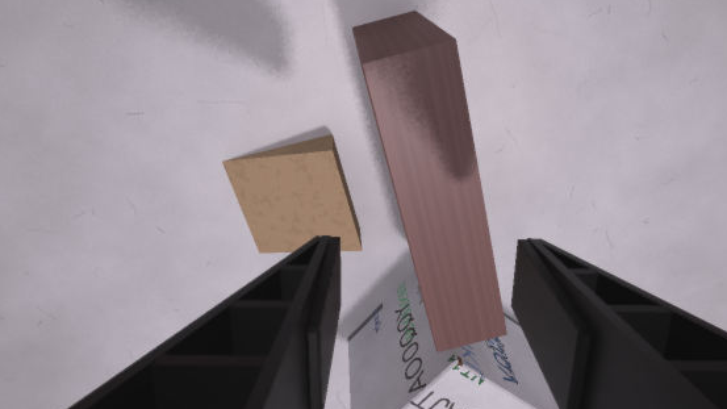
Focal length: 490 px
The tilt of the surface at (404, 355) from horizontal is 90 deg.
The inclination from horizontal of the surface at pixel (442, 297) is 0 deg.
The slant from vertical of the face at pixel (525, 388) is 0 deg.
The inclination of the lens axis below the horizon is 63 deg.
